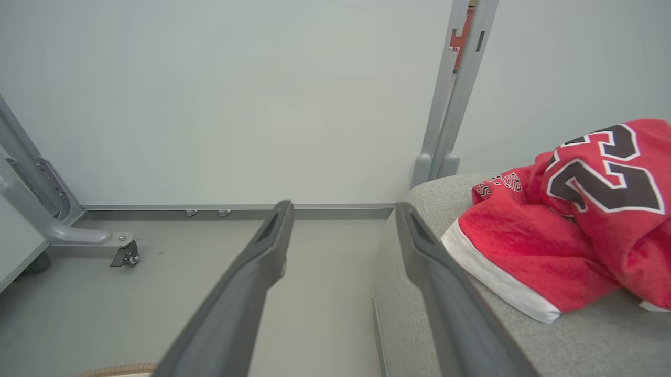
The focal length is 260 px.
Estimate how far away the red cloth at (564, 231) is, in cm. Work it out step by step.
Real size ≈ 12.8 cm
Edges: (564, 143), (564, 311)
Apparent size = 311 - 143 = 168 px
Distance from the camera = focal length · real size / apparent size = 260 · 12.8 / 168 = 19.8 cm
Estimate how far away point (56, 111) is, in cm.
53.7
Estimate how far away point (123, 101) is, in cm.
53.4
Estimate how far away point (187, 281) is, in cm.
60.0
